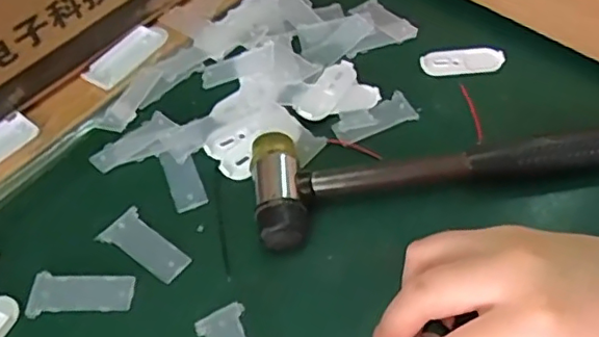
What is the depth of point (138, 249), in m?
0.300
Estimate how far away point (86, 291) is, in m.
0.284
